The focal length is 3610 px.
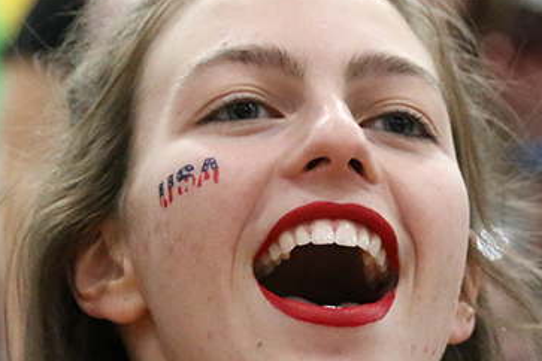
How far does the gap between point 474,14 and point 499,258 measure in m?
3.21

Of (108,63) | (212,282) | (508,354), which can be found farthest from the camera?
(508,354)

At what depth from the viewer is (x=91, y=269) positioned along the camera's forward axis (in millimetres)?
3731

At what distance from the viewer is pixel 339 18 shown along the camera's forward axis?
3.66m

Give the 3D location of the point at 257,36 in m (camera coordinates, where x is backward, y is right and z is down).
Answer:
(-3.61, -0.01, -0.14)

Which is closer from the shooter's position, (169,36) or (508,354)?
(169,36)

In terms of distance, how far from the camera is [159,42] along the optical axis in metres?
3.83

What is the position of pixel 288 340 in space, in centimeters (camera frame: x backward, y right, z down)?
(-328, 2, 15)

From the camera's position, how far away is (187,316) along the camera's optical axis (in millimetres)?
3378

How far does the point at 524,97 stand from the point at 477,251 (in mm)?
3047

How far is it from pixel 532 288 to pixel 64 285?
2.41 ft

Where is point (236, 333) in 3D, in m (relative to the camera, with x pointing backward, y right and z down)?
(-3.30, -0.03, 0.14)

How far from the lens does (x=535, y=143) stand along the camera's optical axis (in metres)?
7.28

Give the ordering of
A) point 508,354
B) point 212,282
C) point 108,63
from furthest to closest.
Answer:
point 508,354, point 108,63, point 212,282

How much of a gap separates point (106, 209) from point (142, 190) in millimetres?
171

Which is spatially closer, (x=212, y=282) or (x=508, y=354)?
(x=212, y=282)

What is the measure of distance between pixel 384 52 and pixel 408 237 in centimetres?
26

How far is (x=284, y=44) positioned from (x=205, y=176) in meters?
0.23

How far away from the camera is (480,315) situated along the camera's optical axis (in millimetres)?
4072

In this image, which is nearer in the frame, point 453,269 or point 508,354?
point 453,269

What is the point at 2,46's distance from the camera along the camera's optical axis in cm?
656

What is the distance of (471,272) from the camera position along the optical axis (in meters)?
4.00

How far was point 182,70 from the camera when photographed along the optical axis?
365cm
